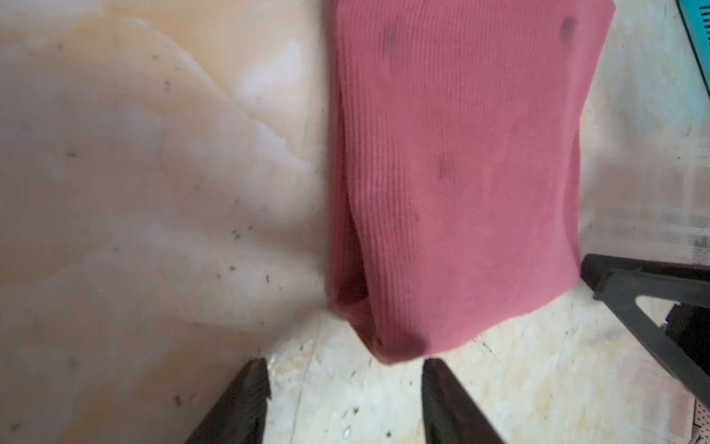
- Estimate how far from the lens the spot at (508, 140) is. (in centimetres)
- It's 13.6 centimetres away.
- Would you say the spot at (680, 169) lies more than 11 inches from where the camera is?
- yes
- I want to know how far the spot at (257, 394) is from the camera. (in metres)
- It's about 0.090 metres away.
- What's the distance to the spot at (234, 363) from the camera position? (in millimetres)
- 96 millimetres, roughly.
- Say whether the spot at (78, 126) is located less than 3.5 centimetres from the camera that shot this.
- no
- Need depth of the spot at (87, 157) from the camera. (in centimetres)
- Its depth is about 6.9 centimetres.
